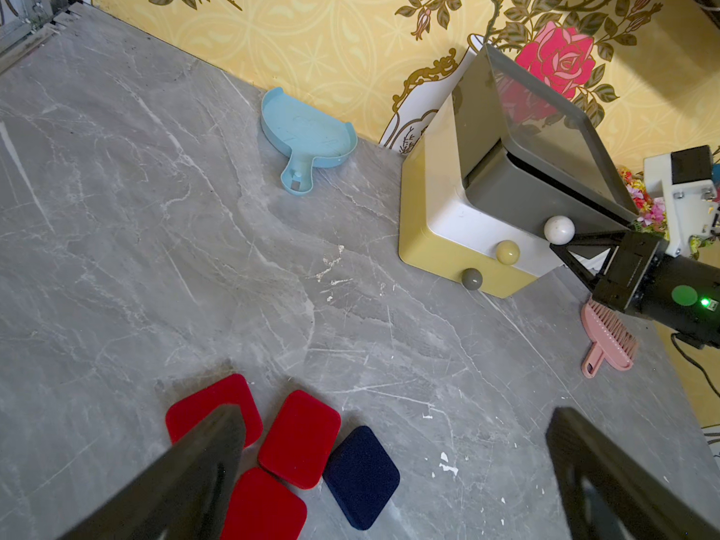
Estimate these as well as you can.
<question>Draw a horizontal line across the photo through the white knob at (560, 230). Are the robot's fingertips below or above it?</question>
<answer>The robot's fingertips appear below the white knob at (560, 230) in the photo.</answer>
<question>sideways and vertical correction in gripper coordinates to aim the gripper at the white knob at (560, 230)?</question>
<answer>Move 0.183 meters right and 0.060 meters down.</answer>
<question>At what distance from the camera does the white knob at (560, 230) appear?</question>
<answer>About 0.348 meters.</answer>
